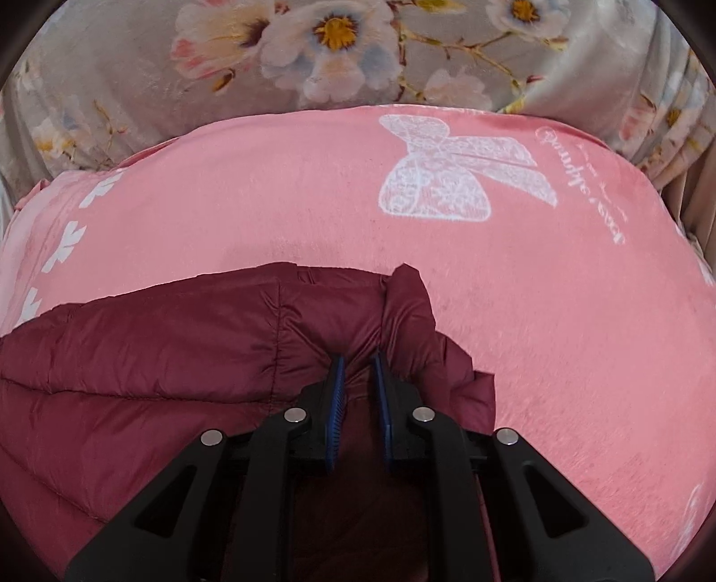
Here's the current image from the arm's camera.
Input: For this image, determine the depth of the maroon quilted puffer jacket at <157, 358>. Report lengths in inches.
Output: It's 4.6 inches away.
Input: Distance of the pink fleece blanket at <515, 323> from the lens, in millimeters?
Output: Estimated at 158 millimeters.
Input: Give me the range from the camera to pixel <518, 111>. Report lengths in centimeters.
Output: Close to 33.2 centimeters.
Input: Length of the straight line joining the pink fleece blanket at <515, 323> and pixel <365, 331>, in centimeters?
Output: Looks like 10.3 centimeters.
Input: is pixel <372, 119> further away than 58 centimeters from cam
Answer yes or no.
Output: No
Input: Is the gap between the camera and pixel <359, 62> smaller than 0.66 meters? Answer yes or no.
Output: Yes
